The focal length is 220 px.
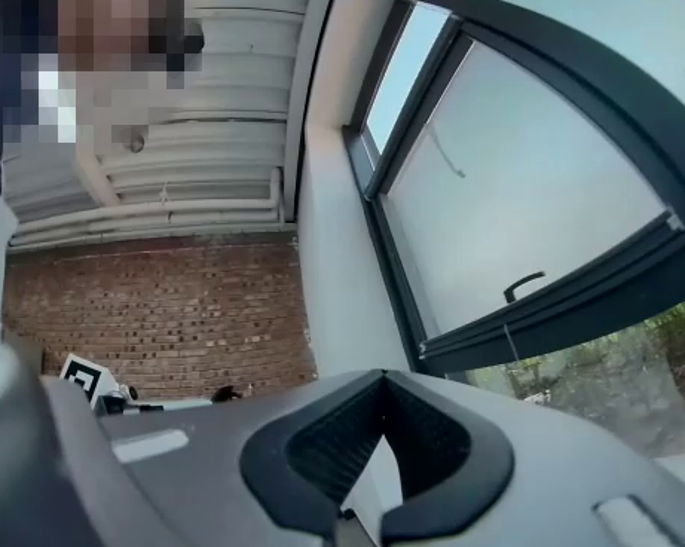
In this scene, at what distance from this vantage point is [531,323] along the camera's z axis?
350mm

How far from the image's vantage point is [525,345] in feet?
1.213

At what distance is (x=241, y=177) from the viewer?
197.1 cm

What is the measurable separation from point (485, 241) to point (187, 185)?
96.24 inches

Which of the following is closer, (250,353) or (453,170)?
(453,170)

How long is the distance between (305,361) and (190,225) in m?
1.561

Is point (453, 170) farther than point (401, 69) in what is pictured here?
No

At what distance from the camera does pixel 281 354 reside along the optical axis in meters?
1.730

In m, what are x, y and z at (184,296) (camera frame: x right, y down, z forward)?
(-1.333, 0.203, 1.762)

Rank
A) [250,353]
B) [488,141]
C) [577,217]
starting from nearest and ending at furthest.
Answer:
[577,217], [488,141], [250,353]

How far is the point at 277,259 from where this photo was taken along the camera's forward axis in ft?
6.828

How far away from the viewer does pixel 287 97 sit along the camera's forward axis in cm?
138.6

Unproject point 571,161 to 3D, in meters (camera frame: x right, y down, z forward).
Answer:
(0.446, -0.224, 0.270)

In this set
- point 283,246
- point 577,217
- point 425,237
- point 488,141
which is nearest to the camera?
point 577,217

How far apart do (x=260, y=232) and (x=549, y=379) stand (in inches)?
91.14

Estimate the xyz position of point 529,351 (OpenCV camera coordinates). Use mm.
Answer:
(387, 175, 361)

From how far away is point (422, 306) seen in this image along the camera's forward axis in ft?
2.663

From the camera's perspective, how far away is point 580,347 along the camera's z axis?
0.967 feet

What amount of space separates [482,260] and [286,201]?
193.5cm

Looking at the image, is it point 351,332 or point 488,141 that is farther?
point 351,332

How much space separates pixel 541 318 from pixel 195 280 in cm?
224.9

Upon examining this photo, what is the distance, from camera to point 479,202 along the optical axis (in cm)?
52.9

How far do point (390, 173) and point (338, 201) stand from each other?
11.84 inches
